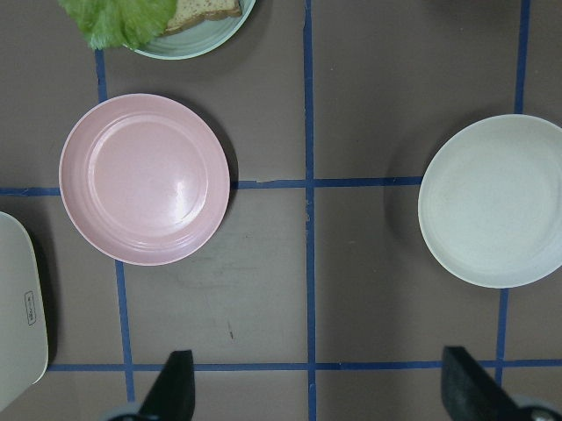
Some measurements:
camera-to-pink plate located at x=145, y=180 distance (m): 0.493
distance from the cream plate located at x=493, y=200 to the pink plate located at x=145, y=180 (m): 0.415
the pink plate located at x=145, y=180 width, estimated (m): 0.199
